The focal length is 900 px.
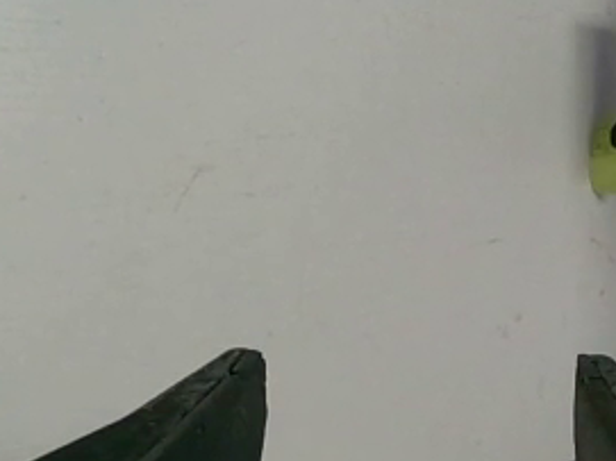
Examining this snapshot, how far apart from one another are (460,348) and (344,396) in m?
0.091

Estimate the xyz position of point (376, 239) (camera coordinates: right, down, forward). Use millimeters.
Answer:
(35, 5, 452)

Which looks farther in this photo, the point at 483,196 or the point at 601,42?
the point at 601,42

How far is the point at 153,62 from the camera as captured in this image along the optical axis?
37.0cm

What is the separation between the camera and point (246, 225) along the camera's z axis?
39.8cm

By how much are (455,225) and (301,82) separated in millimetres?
128

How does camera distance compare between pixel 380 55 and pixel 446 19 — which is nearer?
pixel 380 55

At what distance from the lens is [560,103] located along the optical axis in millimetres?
566

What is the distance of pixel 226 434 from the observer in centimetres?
12.7

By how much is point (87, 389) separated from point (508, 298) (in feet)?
0.882

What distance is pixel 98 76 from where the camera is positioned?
0.355 meters

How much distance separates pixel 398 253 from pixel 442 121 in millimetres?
80

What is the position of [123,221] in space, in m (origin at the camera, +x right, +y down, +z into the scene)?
(-0.070, -0.003, 0.360)

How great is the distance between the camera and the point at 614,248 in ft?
1.998

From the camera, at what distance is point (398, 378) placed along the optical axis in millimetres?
460

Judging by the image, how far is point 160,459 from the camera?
101 mm

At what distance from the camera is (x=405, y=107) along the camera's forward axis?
46.9cm

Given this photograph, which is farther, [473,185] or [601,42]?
[601,42]

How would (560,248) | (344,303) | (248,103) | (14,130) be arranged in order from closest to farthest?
(14,130)
(248,103)
(344,303)
(560,248)

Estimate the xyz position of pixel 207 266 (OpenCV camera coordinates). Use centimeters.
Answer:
(-4.1, 1.6, 38.5)

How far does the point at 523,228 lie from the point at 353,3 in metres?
0.179

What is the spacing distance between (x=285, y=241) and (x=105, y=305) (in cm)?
9.2

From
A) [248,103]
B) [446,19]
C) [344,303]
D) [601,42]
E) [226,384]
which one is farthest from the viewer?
[601,42]
